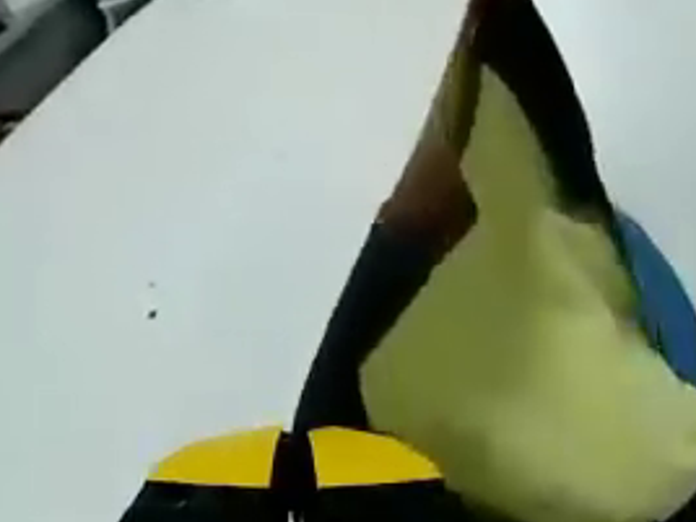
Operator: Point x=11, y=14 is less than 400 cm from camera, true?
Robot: Yes
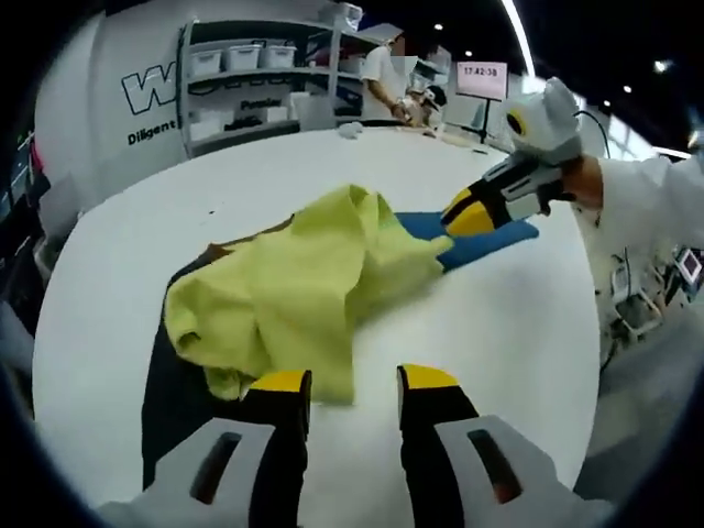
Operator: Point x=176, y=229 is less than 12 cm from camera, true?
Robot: No
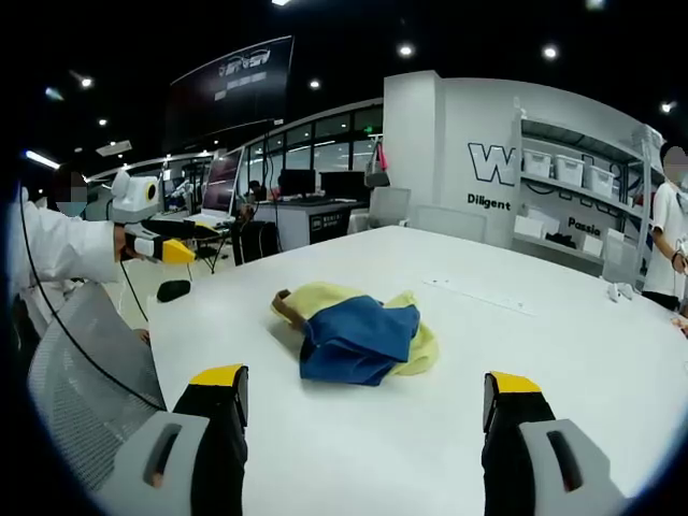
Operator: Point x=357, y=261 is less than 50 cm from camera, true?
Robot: No
